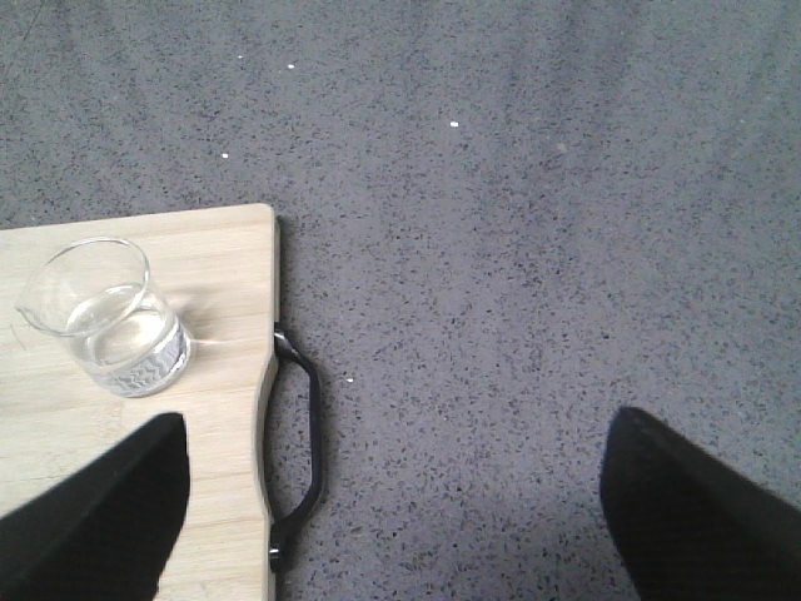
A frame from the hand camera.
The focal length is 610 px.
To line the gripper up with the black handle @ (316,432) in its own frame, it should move 1.5 in to the left and 3.5 in down.
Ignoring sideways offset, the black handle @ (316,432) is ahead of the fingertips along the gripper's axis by 5.5 in.
